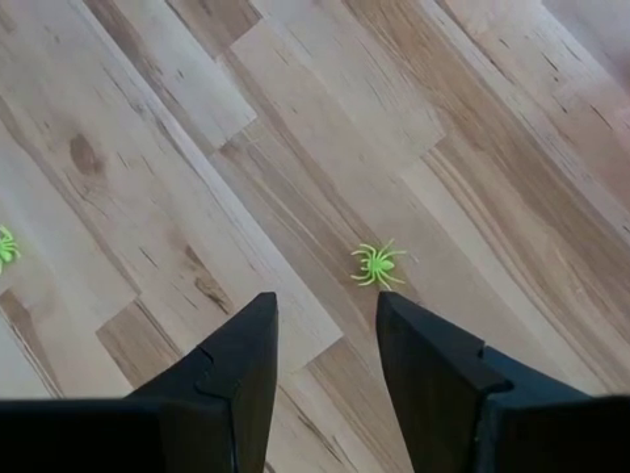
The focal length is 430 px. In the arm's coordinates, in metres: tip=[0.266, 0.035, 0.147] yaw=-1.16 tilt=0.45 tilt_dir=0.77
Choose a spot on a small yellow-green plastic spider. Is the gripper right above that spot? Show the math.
Small yellow-green plastic spider: pixel (379, 264)
Where the gripper would land: (351, 283)
Offset right in the image ≈ 0.017 m
Offset up in the image ≈ 0.012 m
Image right, in the arm's axes = (cos(yaw), sin(yaw)) = (cos(-1.16), sin(-1.16)) = (0.399, -0.917)
Image up, in the arm's axes = (-sin(yaw), cos(yaw)) = (0.917, 0.399)
Move = offset right × image right + offset up × image up = 0.017 × (0.399, -0.917) + 0.012 × (0.917, 0.399) = (0.018, -0.011) m
New position = tip + move = (0.266, 0.035) + (0.018, -0.011) = (0.284, 0.024) m
Distance to move = √(0.018² + (-0.011)²) = 0.021 m
Lined up (within 0.02 m)? 0.021 ≥ 0.02, so no
